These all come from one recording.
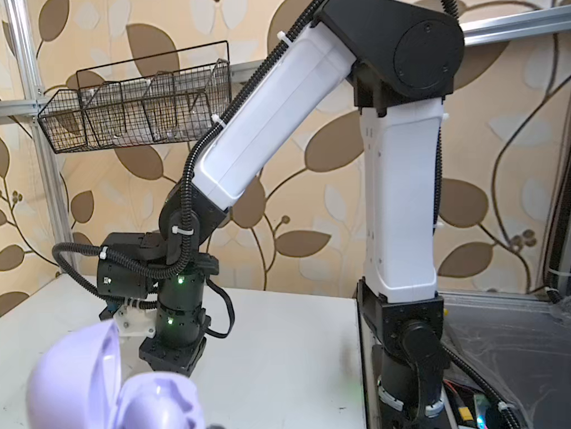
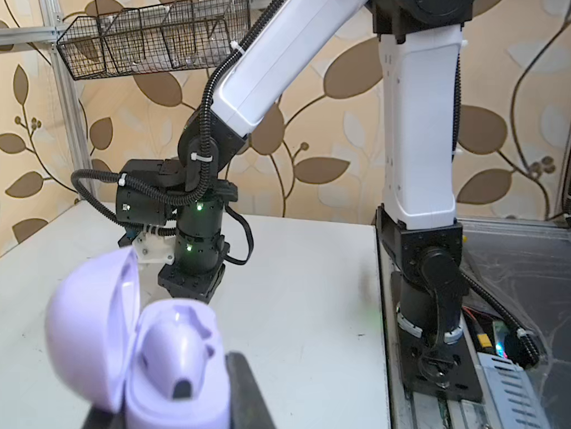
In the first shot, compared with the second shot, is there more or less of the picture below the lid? less
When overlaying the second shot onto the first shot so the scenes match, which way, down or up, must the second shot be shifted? down
